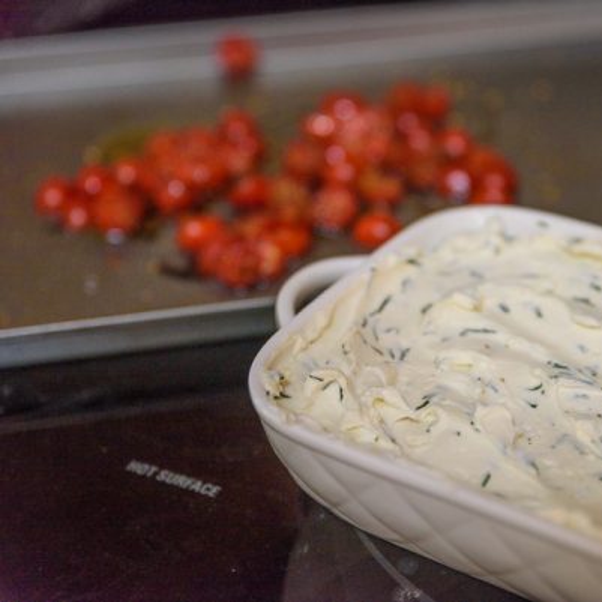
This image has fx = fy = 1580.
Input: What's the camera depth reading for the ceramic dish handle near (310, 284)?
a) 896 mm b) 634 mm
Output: b
